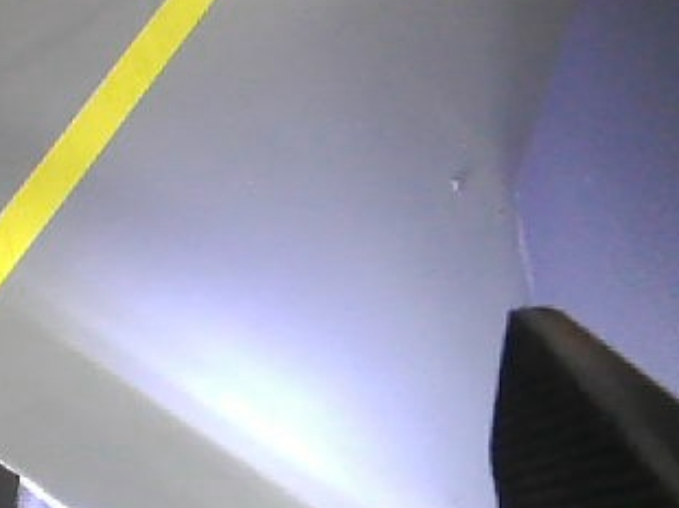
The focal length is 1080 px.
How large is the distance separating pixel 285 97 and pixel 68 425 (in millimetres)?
432

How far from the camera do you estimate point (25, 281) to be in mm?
1153

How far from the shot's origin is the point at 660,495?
0.090 m

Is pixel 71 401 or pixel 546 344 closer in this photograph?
pixel 546 344

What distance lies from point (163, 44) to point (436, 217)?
0.390m

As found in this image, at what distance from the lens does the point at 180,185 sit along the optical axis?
3.886 ft

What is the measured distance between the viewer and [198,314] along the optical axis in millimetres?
1124

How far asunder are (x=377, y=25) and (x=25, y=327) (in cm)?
52.9

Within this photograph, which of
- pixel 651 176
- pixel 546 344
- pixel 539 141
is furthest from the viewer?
pixel 539 141

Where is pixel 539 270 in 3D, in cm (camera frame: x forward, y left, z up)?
(105.6, -18.7, -1.4)

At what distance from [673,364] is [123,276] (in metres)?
0.637

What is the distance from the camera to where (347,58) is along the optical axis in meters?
1.235

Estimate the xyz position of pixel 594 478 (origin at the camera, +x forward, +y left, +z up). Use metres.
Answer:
(0.102, -0.022, -0.019)

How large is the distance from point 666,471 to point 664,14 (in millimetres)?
578

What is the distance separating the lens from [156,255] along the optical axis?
1155 mm

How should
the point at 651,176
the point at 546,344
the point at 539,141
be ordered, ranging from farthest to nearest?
the point at 539,141, the point at 651,176, the point at 546,344

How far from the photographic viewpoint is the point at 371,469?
1.057 meters

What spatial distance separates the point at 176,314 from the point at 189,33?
1.164 feet

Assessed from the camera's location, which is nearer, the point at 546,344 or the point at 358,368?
the point at 546,344

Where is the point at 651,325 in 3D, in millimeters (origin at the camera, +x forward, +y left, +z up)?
(708, -191, -42)

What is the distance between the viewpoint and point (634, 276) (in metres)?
0.741

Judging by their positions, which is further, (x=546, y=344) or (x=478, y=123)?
(x=478, y=123)

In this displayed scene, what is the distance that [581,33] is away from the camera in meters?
0.814
